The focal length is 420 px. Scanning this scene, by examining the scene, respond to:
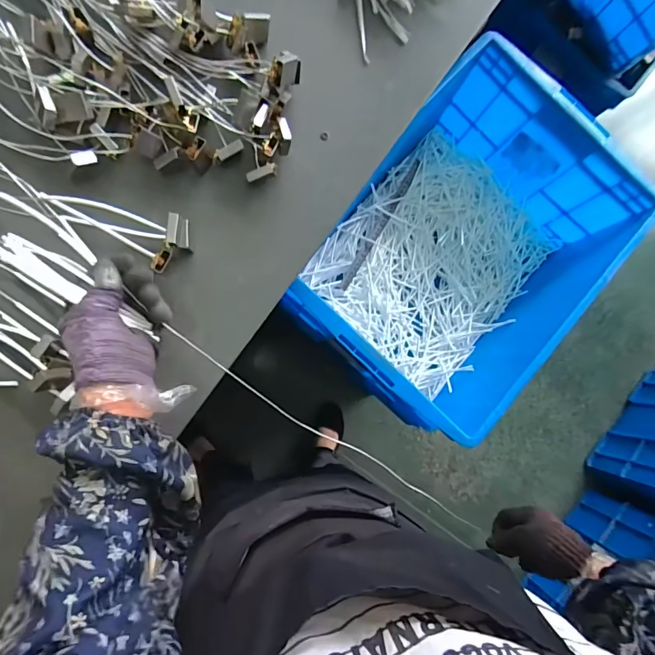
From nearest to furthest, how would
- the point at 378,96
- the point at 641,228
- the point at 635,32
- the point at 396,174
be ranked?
the point at 378,96 < the point at 641,228 < the point at 396,174 < the point at 635,32

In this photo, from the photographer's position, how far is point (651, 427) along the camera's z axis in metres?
1.055

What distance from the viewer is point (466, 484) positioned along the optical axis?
1.177 m

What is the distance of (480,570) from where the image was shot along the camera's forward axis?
266 millimetres

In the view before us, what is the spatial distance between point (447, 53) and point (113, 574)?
2.199 ft

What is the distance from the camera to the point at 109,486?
0.300m

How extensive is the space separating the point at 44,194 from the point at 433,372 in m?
0.664

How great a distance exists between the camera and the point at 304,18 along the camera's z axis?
21.77 inches

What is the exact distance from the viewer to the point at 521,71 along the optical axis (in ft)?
2.286

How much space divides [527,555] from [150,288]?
1.757 feet

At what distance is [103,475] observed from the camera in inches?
11.78

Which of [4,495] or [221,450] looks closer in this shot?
[4,495]

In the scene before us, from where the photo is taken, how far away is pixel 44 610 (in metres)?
0.257

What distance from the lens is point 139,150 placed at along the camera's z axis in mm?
481

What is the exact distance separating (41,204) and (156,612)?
413mm

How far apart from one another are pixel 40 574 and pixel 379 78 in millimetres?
612

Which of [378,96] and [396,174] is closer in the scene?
[378,96]

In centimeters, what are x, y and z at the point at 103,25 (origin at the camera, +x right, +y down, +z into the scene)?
(-25.6, -34.3, 48.8)

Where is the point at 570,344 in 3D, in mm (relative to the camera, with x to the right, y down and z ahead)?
(679, 49, 1216)

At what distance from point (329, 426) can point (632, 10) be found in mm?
1161

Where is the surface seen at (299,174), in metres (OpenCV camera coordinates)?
(-0.036, -0.188, 0.530)

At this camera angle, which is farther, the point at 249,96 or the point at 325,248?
the point at 325,248

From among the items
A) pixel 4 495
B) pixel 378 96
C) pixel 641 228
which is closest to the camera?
pixel 4 495
